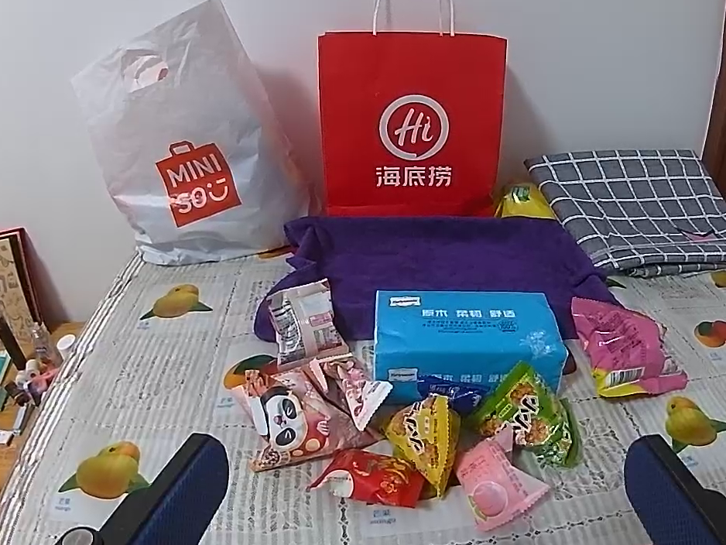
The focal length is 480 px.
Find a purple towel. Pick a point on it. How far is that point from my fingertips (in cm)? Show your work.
Where the fingertips would meet: pixel (426, 426), depth ≈ 13.1 cm
Purple towel: pixel (364, 255), depth ≈ 59.2 cm
Ahead = object depth - fingertip depth = 59.2 - 13.1 = 46.1 cm
Right of the fingertips ≈ -7.8 cm
Down from the fingertips ≈ -9.3 cm
Distance = sqrt(ahead^2 + right^2 + down^2) = sqrt(46.1^2 + (-7.8)^2 + (-9.3)^2) = 47.7 cm
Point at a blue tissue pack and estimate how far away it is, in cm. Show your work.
Location: (450, 336)
Edge pixels: (374, 346), (565, 346)
Size in the image = 565 - 374 = 191 px
Actual size ≈ 15.2 cm
Depth = focal length * actual size / size in the image = 480 * 15.2 / 191 = 38.2 cm
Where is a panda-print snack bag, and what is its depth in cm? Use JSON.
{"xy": [300, 426], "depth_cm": 31.7}
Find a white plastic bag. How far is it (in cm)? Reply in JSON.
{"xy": [193, 150], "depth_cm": 48.3}
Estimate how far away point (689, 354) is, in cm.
45.3
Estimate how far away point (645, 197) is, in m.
0.68
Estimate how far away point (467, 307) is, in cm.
40.5
